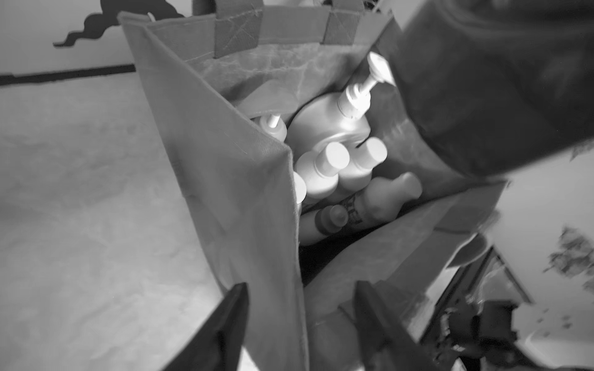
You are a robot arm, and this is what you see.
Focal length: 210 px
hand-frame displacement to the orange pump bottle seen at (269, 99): 0.024m to the left; 0.065m up; 0.115m forward.
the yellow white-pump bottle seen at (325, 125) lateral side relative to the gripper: Right.
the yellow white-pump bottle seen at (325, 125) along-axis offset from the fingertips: 0.197m.
